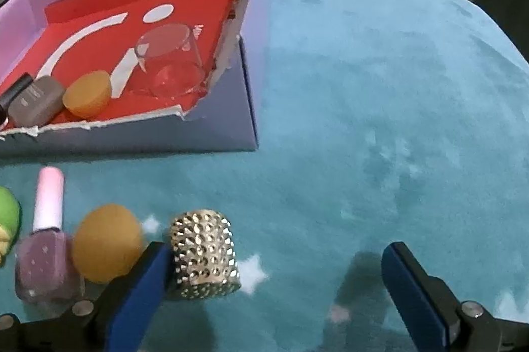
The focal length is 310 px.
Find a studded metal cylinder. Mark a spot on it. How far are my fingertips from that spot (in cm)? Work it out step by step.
Where the fingertips would meet: pixel (279, 248), depth ≈ 12.9 cm
Studded metal cylinder: pixel (206, 271), depth ≈ 10.6 cm
Ahead = object depth - fingertip depth = 10.6 - 12.9 = -2.3 cm
Right of the fingertips ≈ -2.7 cm
Down from the fingertips ≈ 0.3 cm
Distance = √(ahead² + right² + down²) = √((-2.3)² + (-2.7)² + 0.3²) = 3.6 cm
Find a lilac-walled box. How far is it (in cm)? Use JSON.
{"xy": [220, 121], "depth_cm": 13.7}
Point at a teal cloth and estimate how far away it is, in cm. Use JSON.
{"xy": [405, 121], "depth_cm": 16.9}
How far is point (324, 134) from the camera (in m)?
0.17
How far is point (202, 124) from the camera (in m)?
0.14
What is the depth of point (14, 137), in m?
0.13
